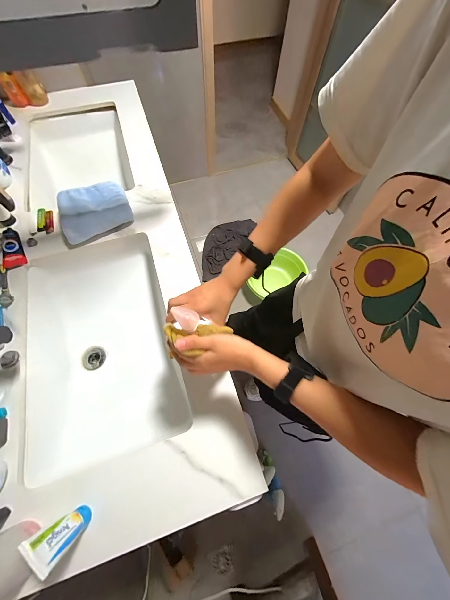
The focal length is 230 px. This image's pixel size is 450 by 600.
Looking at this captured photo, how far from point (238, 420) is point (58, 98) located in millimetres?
1466

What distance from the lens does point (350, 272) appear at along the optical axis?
0.255 metres

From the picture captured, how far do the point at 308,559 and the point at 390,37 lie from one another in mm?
1497

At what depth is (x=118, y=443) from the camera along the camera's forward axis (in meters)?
0.546

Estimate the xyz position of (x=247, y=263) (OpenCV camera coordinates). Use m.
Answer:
(0.039, -0.063, 0.392)

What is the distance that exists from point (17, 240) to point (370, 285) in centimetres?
85.4

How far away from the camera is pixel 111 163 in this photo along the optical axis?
4.046 ft

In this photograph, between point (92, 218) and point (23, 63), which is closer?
point (23, 63)

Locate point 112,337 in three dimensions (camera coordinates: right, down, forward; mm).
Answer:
(-349, 117, 716)

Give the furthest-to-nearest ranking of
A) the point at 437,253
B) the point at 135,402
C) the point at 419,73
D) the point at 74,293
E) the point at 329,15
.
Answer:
the point at 329,15 > the point at 74,293 > the point at 135,402 > the point at 419,73 > the point at 437,253

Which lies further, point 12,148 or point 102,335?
point 12,148

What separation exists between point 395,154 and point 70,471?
77.1cm

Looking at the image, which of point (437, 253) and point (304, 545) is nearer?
point (437, 253)

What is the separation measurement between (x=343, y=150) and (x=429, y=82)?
0.300ft

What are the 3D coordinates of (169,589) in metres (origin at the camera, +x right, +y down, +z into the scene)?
(-0.228, 1.178, 0.935)

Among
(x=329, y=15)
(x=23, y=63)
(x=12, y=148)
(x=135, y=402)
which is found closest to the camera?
(x=23, y=63)

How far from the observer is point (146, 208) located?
717 mm

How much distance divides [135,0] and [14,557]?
104.0 cm

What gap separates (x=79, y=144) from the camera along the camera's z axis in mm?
1107

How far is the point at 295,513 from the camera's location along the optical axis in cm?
105.5

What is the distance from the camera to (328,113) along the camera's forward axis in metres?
0.249

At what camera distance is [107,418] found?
596mm

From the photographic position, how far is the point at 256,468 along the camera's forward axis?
436 millimetres
